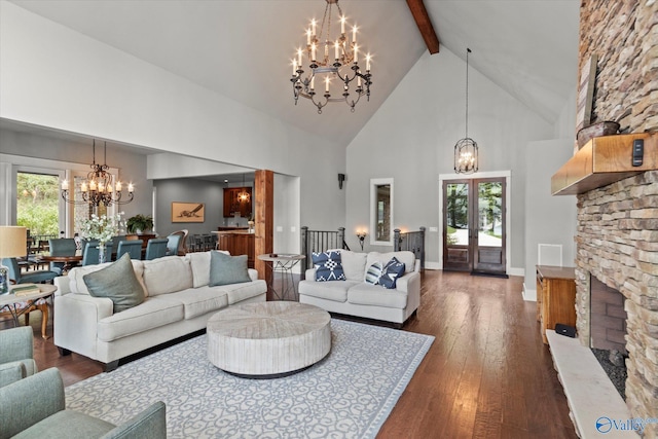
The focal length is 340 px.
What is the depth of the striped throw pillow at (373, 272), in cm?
480.9
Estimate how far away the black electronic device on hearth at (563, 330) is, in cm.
331.6
